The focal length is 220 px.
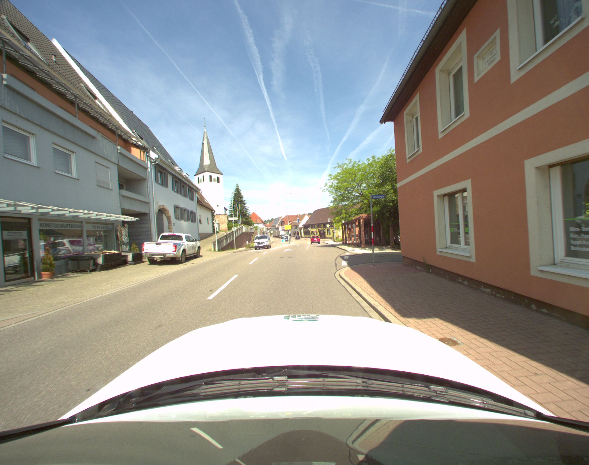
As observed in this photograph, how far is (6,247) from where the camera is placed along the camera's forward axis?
7268mm

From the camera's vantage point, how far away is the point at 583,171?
286 centimetres

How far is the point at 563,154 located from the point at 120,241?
17.2m

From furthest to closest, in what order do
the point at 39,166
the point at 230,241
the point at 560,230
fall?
1. the point at 230,241
2. the point at 39,166
3. the point at 560,230

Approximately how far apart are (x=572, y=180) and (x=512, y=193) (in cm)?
91

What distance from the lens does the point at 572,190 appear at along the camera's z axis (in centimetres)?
293

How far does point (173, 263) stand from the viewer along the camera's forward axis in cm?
1325

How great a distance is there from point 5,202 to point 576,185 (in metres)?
13.1

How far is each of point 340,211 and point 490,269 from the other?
21319mm

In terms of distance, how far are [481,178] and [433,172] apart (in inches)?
73.9

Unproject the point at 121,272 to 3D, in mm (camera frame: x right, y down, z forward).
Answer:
(-8130, 1858, 10082)

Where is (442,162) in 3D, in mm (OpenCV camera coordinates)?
(3617, -1695, 5545)

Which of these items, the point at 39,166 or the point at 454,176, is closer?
the point at 454,176

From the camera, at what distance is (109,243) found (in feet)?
42.9

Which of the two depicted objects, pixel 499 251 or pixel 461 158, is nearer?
pixel 499 251

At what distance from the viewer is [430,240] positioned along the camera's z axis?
6.61 metres

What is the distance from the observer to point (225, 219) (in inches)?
2231

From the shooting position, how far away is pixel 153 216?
17.7m

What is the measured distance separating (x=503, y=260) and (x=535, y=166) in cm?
162

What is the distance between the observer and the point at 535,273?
3.29m

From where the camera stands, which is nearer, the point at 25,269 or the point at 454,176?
the point at 454,176

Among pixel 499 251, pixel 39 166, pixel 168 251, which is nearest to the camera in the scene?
pixel 499 251

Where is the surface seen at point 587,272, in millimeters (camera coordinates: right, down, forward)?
(3600, 506, 2742)
